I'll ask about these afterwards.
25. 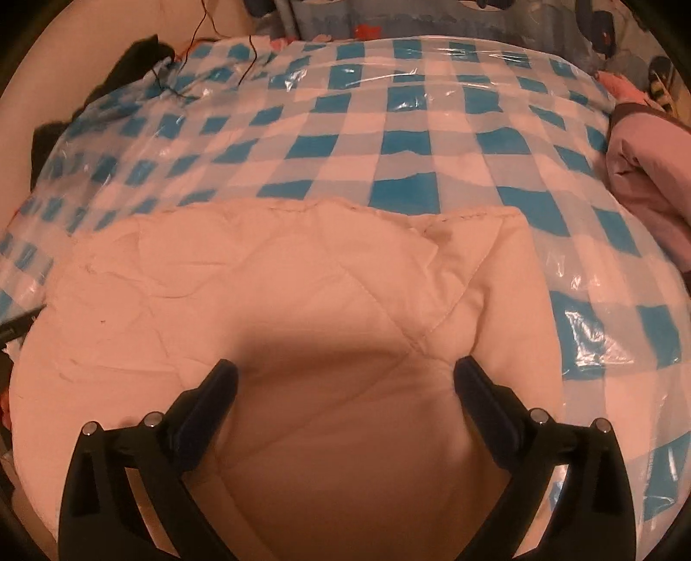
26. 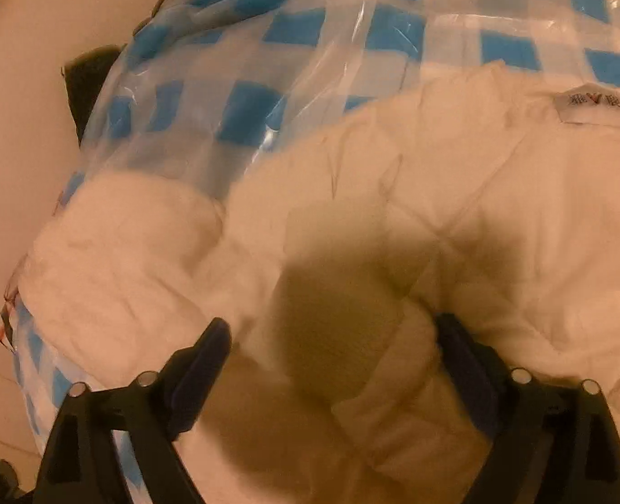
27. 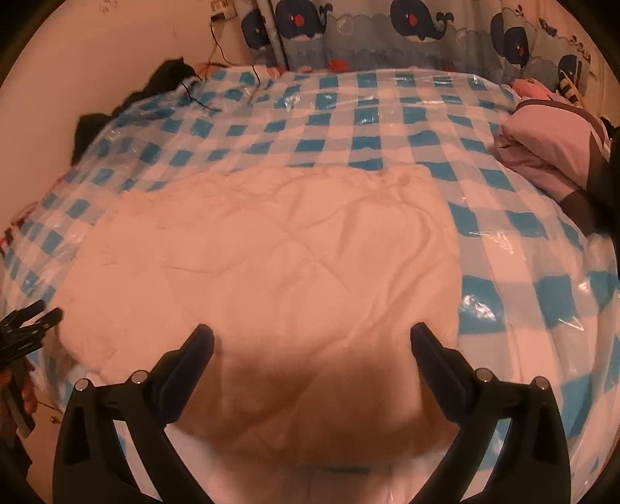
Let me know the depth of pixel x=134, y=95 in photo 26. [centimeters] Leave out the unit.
28.1

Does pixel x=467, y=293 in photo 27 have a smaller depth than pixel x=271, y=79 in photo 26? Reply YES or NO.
YES

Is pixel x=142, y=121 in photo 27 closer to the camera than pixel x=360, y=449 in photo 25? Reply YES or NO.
NO

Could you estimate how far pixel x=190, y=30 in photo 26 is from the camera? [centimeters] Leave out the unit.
25.4

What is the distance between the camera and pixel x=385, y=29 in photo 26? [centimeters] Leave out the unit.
21.4

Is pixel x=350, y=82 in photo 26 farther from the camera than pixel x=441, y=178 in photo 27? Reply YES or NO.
NO

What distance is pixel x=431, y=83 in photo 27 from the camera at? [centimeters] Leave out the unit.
46.6

